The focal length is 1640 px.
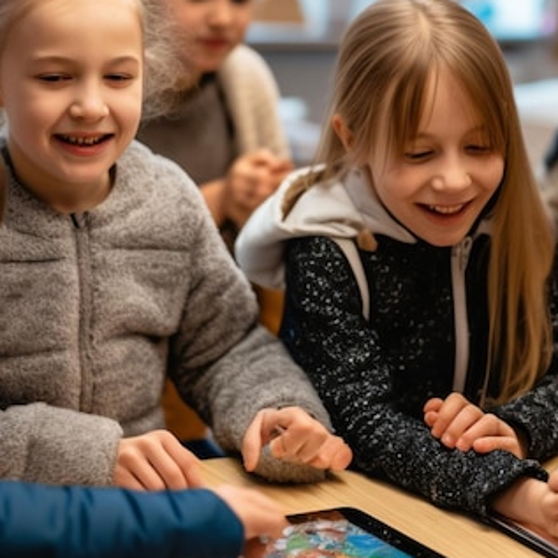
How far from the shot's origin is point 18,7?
5.19 ft

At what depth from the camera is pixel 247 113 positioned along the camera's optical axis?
7.84 feet

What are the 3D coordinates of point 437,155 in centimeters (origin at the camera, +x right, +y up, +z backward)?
(16, 12, -165)

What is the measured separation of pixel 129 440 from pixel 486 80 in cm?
52

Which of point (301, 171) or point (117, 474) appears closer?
point (117, 474)

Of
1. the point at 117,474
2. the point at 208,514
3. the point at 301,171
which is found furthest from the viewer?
the point at 301,171

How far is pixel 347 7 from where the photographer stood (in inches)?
174

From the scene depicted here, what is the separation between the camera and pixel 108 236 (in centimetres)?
163

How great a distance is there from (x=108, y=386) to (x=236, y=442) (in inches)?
5.5

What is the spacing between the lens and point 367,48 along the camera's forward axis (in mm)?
1694

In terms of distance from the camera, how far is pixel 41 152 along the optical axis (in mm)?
1573

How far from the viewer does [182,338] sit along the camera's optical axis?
5.64 ft

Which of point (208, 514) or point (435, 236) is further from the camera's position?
point (435, 236)

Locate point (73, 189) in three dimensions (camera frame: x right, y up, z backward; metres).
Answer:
(-0.21, 0.09, -1.63)

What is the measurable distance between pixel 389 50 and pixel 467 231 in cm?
21

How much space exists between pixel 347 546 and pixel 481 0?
3.62m

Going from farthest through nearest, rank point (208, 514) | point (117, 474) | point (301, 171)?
point (301, 171)
point (117, 474)
point (208, 514)

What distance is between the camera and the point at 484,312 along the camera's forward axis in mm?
1741

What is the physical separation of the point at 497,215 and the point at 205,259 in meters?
0.31

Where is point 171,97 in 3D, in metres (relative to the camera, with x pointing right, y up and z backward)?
(-0.14, 0.24, -2.19)

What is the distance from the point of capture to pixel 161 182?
1698 mm
